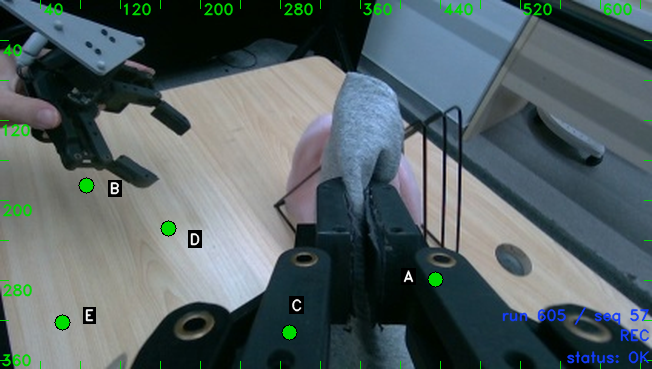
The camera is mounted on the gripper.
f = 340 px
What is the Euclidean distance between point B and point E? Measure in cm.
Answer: 18cm
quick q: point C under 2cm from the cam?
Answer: no
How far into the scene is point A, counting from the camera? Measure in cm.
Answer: 6cm
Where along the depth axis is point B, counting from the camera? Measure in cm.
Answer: 42cm
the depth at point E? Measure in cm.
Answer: 32cm
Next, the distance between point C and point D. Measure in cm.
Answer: 40cm
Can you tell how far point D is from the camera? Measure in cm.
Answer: 40cm
